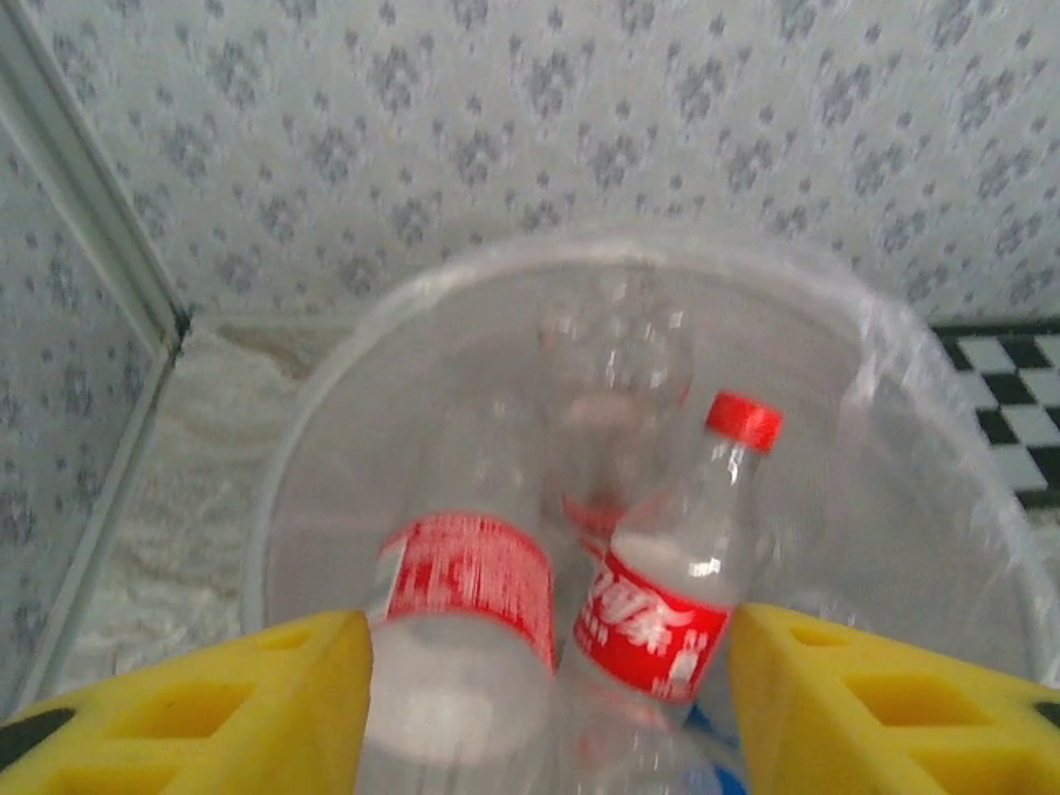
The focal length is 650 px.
Which direction, left or right, would a camera pan that heads away from the translucent frosted-plastic round bin at [881, 446]?
left
If a hook dragged the red cap at [737, 418] horizontally until it lined up with the picture's centre, would it move right or left?
left
